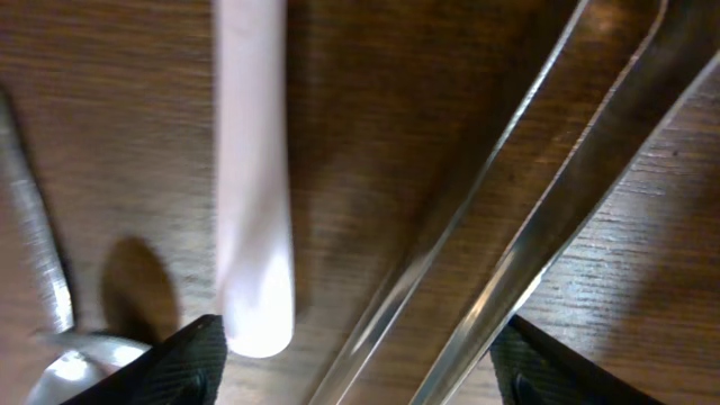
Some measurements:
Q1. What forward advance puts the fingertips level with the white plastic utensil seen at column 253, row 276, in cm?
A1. 0.7 cm or so.

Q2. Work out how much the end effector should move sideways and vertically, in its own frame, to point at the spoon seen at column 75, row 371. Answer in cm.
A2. Go 9.7 cm left and 3.4 cm down.

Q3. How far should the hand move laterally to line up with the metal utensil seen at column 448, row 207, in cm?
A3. That's 2.1 cm right.

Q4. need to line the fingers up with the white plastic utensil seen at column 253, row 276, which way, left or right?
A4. Left, that's it.

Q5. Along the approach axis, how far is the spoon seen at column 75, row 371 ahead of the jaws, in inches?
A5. I'd say 0.6 in.

